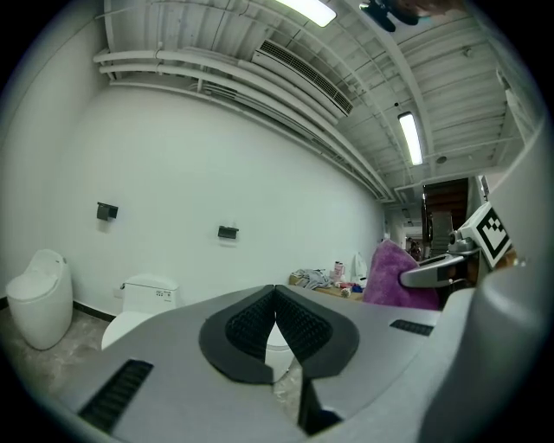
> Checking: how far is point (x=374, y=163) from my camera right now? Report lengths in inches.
Close to 91.9 in.
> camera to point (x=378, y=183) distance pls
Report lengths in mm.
Its depth is about 2507 mm.
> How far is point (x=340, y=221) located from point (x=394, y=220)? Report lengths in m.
About 3.286 m apart.
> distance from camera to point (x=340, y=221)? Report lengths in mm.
2147 mm, roughly.
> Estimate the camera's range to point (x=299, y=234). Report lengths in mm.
1656 mm or so.
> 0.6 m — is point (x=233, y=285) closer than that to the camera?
nope
